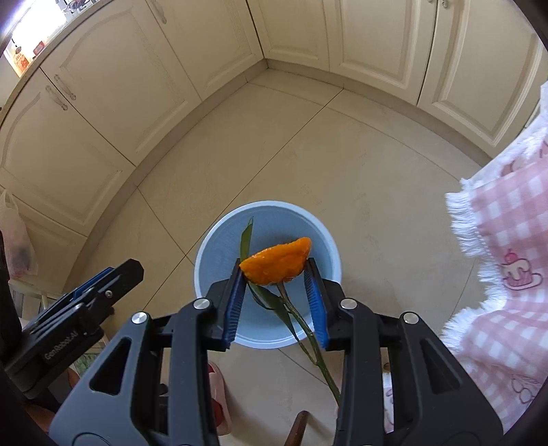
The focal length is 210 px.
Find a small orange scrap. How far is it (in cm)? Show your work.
Position in the image: (276, 263)
Edges: (245, 274), (307, 255)
Span in pixels = sqrt((307 - 245)**2 + (274 - 255)**2) = 65 px
Physical span ~ 3.3 cm
Depth = focal length * physical span / span in pixels = 210 * 3.3 / 65 = 10.7 cm
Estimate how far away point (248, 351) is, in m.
0.49
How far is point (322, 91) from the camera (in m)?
0.84
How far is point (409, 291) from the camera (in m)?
0.46
